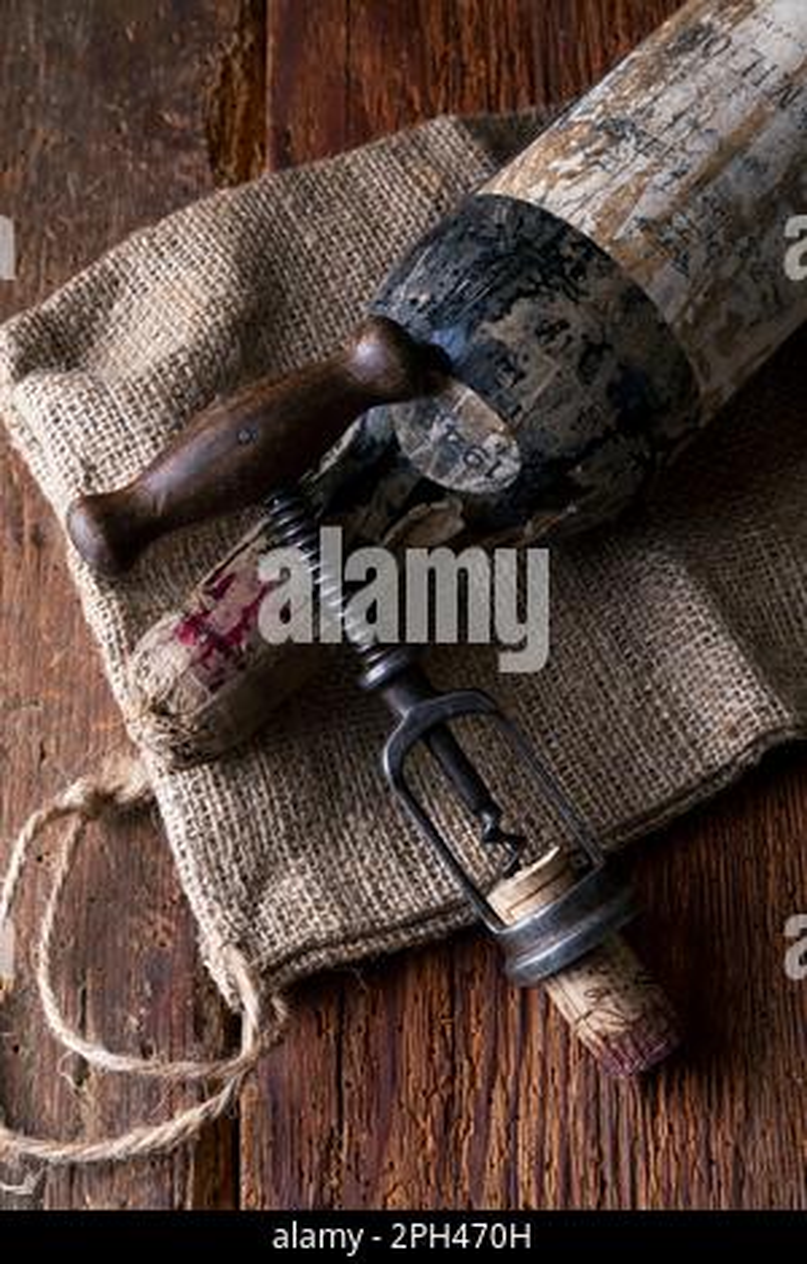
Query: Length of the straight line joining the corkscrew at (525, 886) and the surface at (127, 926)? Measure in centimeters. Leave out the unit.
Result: 9.9
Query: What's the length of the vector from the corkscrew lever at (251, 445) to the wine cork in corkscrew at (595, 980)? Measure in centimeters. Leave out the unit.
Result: 13.2
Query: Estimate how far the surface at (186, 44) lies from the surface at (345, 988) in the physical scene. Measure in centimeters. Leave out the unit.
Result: 26.8
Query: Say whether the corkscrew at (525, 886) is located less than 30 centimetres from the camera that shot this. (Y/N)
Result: N
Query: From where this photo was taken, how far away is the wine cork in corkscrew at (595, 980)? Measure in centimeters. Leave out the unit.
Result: 64.8
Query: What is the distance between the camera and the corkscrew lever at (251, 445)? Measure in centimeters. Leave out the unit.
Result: 64.3
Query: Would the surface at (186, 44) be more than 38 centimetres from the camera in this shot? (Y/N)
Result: Y
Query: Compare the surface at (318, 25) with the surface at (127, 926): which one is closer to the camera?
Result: surface at (127, 926)
